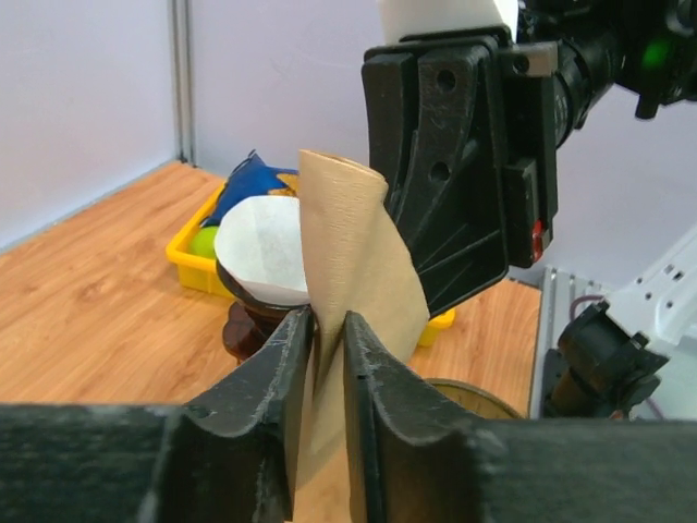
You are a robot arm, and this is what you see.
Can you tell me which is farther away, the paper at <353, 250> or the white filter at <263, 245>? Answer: The white filter
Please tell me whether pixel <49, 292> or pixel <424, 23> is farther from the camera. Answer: Pixel <49, 292>
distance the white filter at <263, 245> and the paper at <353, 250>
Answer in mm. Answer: 223 mm
